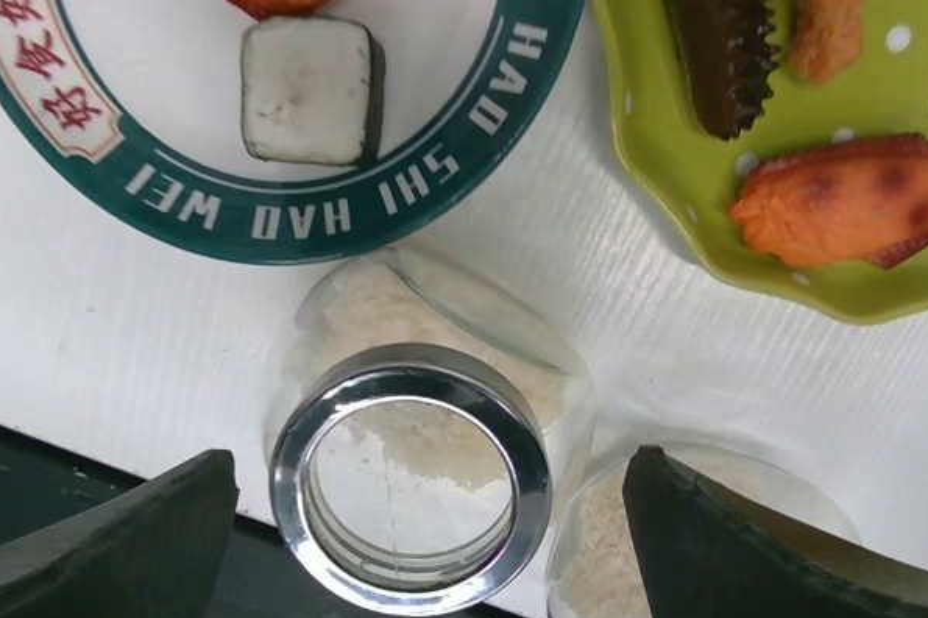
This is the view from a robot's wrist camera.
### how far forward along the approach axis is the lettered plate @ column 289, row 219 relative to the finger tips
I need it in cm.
About 11 centimetres, forward only.

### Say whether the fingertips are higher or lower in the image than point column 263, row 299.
The fingertips are lower in the image.

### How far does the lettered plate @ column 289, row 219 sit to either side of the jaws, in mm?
Approximately 49 millimetres to the left.

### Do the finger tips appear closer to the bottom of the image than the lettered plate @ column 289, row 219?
Yes.

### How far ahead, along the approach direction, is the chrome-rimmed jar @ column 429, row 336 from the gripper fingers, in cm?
Something like 3 centimetres.

